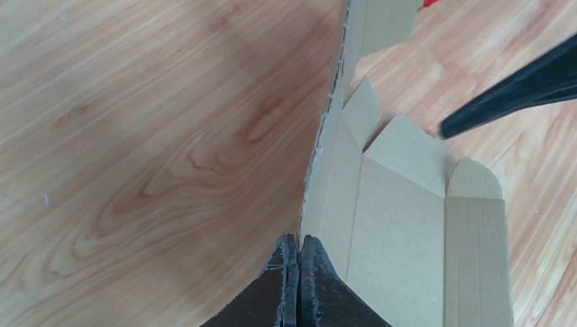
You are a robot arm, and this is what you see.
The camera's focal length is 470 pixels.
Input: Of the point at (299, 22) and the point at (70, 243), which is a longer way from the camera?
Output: It's the point at (299, 22).
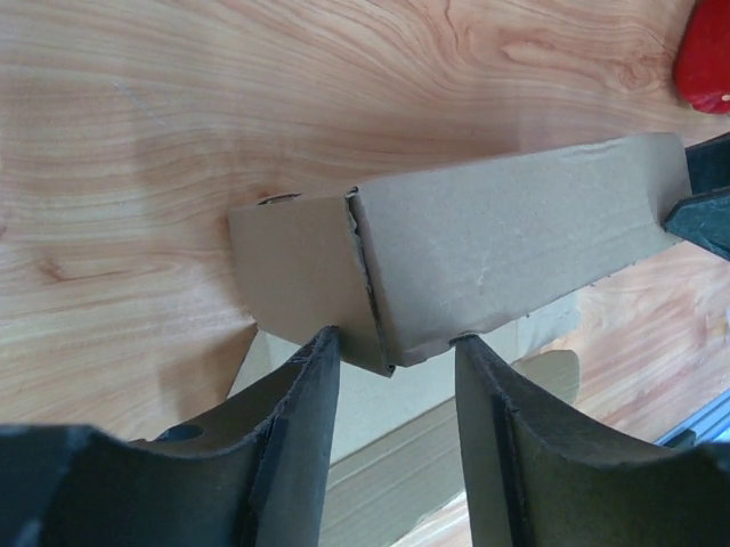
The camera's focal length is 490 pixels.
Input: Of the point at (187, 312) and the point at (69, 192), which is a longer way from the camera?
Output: It's the point at (187, 312).
